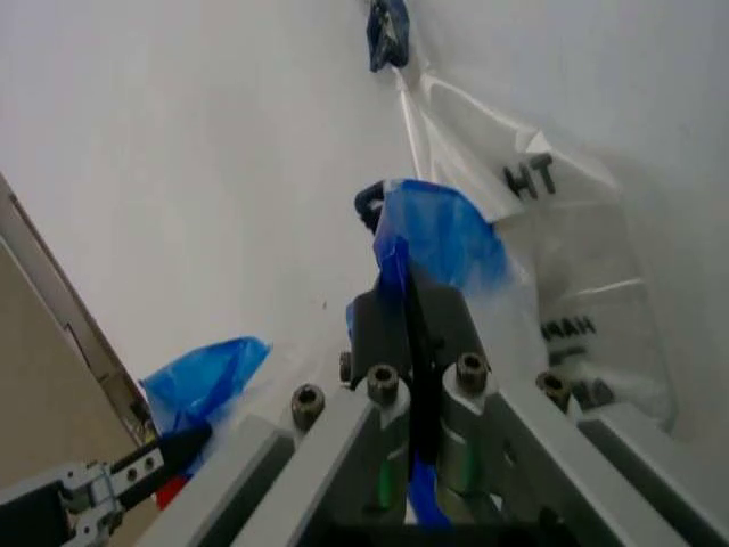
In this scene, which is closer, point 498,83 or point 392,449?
point 392,449

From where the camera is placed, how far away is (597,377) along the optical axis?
0.40 m

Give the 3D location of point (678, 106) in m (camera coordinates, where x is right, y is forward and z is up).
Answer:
(0.317, 0.367, 0.126)

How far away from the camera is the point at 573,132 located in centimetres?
40.4

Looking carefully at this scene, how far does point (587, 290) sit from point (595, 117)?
0.14 meters

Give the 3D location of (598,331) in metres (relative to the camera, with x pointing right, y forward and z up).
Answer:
(0.250, 0.387, -0.044)

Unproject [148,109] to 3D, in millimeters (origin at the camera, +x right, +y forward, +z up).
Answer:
(-335, 582, 195)

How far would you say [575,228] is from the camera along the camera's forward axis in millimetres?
358

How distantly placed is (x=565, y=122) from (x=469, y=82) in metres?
0.11

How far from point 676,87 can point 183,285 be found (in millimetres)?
744

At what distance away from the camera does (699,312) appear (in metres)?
0.43

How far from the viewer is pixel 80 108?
2.112 ft

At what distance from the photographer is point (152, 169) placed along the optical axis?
0.62m

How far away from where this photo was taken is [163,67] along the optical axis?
0.55 meters

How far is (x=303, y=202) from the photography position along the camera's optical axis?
21.43 inches

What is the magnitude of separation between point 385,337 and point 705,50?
1.420 ft

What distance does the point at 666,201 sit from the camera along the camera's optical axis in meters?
0.40

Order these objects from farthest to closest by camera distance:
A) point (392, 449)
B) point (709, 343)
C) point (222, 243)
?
point (222, 243) > point (709, 343) > point (392, 449)

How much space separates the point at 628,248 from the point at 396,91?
0.899 ft

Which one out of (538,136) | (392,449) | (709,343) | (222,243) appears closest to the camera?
(392,449)

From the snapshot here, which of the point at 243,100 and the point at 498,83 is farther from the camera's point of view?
the point at 243,100

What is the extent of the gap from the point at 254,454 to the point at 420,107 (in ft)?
1.32
